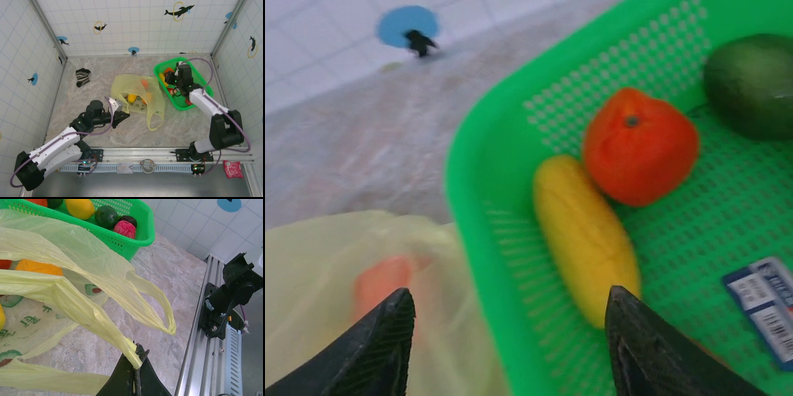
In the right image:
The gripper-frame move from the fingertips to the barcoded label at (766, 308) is 15 centimetres right, 9 centimetres down and 8 centimetres forward.
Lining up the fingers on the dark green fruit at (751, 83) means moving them 14 centimetres right and 3 centimetres up.
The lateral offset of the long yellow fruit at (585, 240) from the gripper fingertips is 5 centimetres right.
